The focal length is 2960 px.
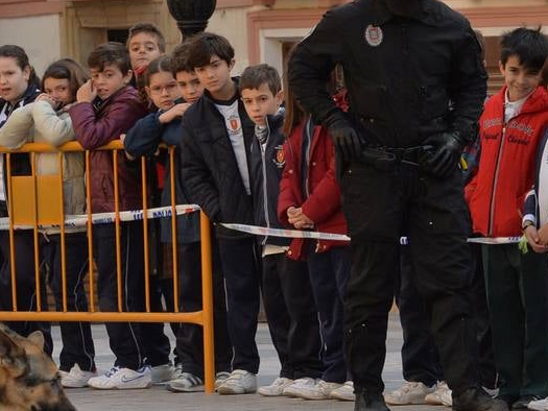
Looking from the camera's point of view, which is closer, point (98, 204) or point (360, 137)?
point (360, 137)

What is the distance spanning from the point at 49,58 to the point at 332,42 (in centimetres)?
2563

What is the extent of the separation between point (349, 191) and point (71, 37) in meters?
25.5

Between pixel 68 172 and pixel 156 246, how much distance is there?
0.70 metres

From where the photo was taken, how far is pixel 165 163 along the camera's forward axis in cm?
1633

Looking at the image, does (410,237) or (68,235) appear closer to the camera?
(410,237)

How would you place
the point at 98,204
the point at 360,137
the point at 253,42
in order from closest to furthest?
the point at 360,137, the point at 98,204, the point at 253,42

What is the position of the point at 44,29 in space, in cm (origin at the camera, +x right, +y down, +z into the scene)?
(-309, -237, 3975)

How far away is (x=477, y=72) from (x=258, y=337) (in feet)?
27.7

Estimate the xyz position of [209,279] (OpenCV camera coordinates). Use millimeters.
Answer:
(-352, 400, 16103)

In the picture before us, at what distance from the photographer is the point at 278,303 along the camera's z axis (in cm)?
1598

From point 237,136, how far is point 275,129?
22cm

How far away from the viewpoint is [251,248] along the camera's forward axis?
1591 centimetres

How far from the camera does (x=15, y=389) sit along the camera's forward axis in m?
10.2

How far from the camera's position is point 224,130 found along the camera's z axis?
1568 cm

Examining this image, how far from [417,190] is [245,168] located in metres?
2.12

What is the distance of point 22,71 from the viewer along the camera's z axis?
1727 centimetres

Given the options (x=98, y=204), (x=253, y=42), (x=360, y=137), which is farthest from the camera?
(x=253, y=42)

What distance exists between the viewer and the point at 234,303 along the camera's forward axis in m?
16.0

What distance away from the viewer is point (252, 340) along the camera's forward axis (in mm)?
16118

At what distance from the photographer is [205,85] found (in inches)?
621

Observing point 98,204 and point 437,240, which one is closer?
point 437,240

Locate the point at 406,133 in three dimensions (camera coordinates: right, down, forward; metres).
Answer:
(0.61, -0.34, 13.72)
